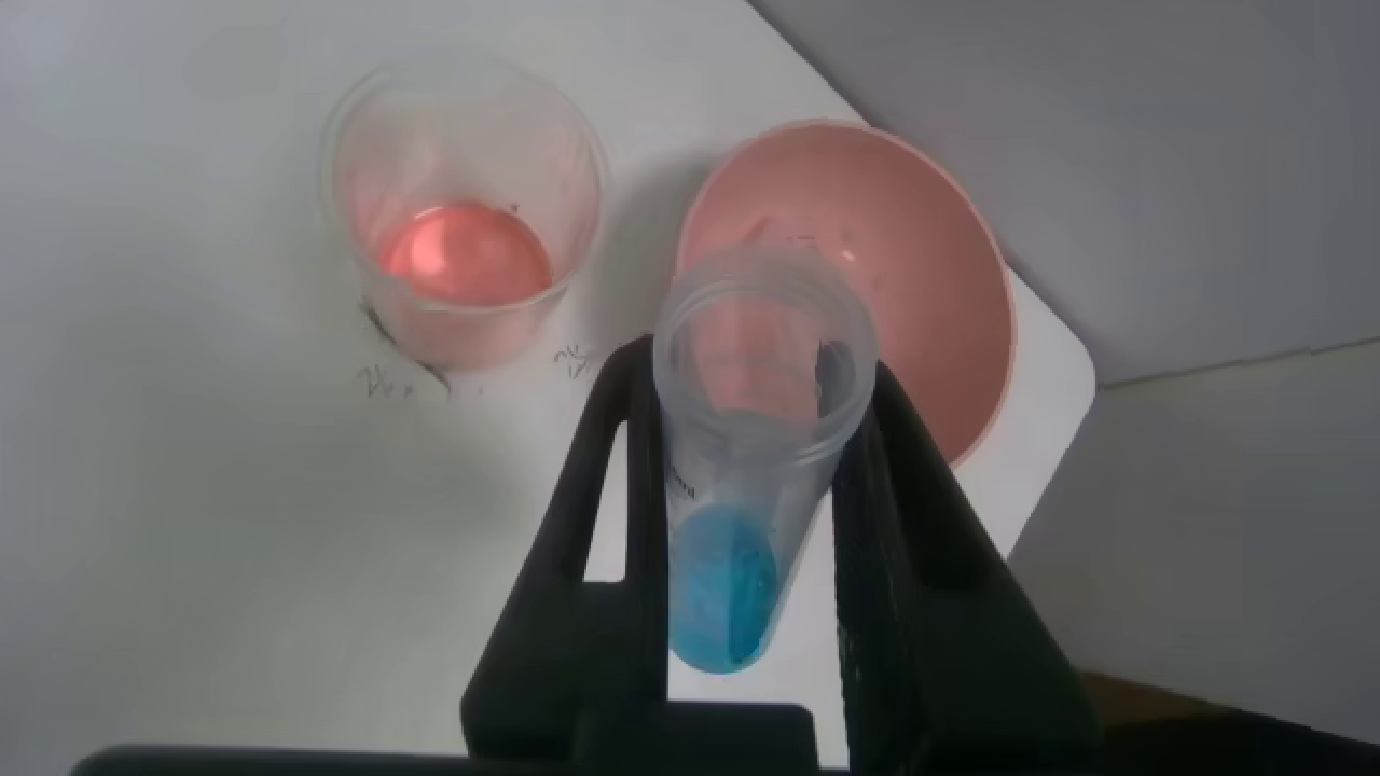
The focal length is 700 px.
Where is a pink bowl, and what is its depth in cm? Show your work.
Location: (826, 186)
Endpoints: (726, 160), (1012, 362)
Size in the image = sqrt((1012 - 726)^2 + (362 - 160)^2) = 350 px
Physical size ≈ 14.5 cm
Distance = focal length * physical size / size in the image = 700 * 14.5 / 350 = 29.0 cm
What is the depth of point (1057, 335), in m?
0.401
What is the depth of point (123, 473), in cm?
24.9
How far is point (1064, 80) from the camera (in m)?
0.296
